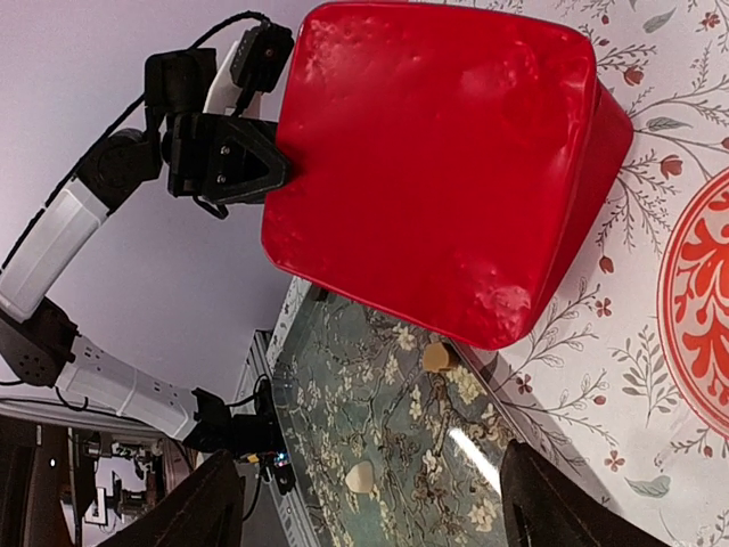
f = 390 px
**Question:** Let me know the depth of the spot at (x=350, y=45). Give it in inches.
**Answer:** Approximately 8.1 in

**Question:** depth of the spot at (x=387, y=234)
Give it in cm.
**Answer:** Approximately 22.0 cm

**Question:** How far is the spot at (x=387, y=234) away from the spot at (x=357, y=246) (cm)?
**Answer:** Approximately 2.1 cm

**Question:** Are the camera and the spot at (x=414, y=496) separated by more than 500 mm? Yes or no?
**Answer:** No

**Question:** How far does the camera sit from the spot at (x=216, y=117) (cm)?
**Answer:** Approximately 25.2 cm

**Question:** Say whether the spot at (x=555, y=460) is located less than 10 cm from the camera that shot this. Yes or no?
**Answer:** No

